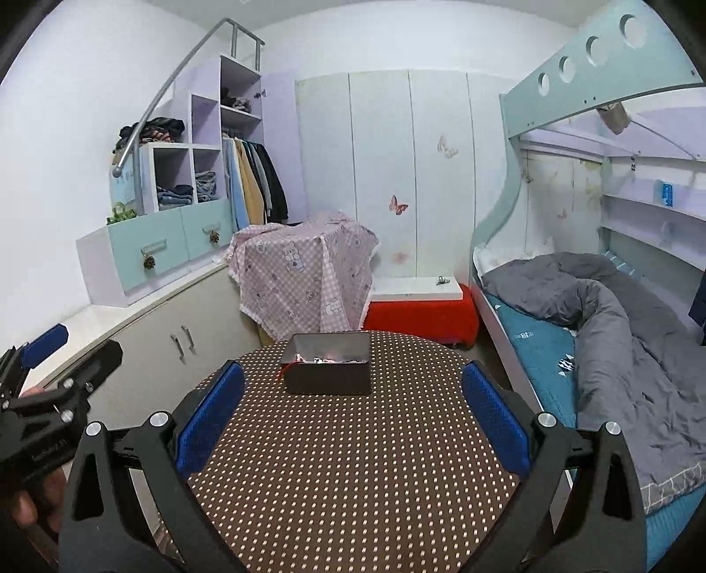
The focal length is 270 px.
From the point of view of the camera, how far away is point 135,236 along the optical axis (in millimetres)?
728

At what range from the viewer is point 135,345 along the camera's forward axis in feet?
2.11

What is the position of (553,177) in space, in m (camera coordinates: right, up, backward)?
(1.393, 0.756, -1.382)

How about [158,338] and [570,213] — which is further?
[570,213]

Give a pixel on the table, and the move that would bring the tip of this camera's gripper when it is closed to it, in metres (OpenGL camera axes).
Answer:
(353, 463), offset (0.001, -0.186, -0.164)

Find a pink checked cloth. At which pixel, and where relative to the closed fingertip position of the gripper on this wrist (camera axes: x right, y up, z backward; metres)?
(305, 273), offset (-0.202, 0.094, -1.038)

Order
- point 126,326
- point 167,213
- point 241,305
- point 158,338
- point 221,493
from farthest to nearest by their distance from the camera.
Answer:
point 241,305 → point 167,213 → point 158,338 → point 126,326 → point 221,493

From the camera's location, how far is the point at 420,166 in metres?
1.58

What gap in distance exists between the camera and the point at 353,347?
0.49 metres

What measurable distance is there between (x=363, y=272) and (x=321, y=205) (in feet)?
1.91

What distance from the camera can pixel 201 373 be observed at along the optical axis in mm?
943

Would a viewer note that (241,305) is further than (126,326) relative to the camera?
Yes

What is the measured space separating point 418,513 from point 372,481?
7.0cm

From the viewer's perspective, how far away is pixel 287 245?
45.37 inches

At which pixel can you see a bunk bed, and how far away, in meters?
[540, 360], 0.800 meters

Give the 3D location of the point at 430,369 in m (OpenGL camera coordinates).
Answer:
(0.141, -0.146, -0.457)

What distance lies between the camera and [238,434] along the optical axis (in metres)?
0.34

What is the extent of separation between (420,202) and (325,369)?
1.51 meters

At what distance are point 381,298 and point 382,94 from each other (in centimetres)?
132.8

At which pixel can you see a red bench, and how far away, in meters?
(419, 313), 1.555 meters

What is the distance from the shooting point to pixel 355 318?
4.967 feet
